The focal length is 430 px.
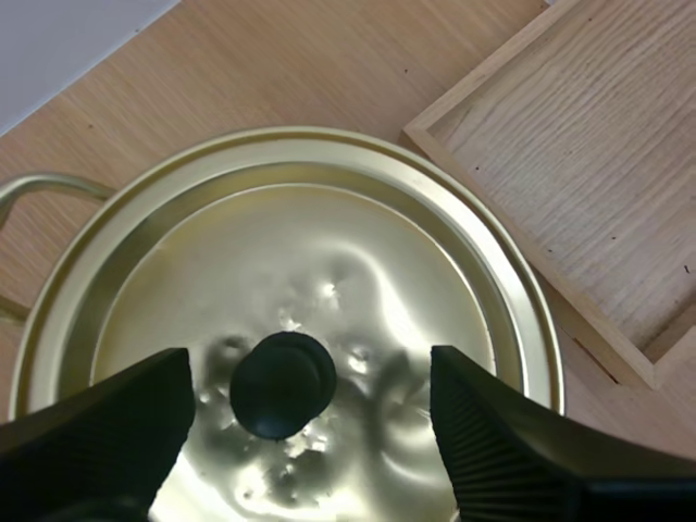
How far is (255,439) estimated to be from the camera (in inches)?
5.03

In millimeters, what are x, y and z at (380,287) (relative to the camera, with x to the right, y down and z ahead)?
(8, 9, 139)

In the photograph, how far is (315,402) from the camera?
0.11 m

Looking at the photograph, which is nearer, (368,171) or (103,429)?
(103,429)

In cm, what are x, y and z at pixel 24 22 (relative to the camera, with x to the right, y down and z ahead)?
(-18.2, -13.1, 23.2)

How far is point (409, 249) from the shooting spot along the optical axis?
0.472 ft

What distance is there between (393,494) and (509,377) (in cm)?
5.2

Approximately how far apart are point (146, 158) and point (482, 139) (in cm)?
17.5

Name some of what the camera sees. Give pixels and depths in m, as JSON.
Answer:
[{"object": "knob", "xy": [284, 385], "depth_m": 0.106}]

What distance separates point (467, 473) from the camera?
0.09 meters

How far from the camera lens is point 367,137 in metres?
0.14

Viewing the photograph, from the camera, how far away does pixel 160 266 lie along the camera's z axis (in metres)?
0.14

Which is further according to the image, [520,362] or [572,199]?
[572,199]

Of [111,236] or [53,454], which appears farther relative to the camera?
[111,236]

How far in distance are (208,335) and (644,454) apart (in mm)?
118

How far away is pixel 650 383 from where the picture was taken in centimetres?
18.0

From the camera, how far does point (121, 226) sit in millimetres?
140
